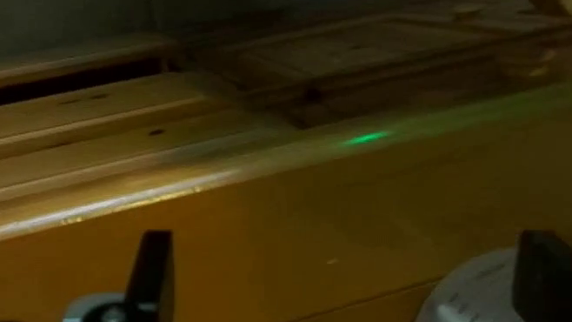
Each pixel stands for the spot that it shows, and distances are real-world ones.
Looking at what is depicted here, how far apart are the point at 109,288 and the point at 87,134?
25.0 cm

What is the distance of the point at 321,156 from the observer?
30.6cm

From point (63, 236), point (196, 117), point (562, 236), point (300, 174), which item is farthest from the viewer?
point (196, 117)

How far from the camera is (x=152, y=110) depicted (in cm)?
53.3

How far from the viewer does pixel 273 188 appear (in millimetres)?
300

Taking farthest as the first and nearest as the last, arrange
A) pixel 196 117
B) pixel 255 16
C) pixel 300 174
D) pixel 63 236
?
pixel 255 16, pixel 196 117, pixel 300 174, pixel 63 236

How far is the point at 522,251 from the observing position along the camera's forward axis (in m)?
0.16

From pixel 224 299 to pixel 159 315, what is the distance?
0.617 feet

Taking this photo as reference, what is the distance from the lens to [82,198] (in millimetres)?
282

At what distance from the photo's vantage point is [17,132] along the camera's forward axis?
53.0 centimetres

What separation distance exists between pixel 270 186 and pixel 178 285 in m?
0.06

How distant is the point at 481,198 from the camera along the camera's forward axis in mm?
341

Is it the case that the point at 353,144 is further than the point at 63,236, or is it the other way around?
the point at 353,144

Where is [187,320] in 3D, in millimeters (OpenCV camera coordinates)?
(-48, 77, 305)

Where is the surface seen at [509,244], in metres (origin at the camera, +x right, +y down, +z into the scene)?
(0.120, 0.045, 0.356)

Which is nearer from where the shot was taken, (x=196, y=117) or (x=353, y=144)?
(x=353, y=144)

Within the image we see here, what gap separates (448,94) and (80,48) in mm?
628

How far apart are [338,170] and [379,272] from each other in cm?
6.3

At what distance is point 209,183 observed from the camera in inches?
11.50

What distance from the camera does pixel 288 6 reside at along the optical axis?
3.884 feet

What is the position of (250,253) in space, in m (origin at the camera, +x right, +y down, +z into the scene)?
(-0.017, 0.045, 0.306)

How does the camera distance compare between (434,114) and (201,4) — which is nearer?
(434,114)
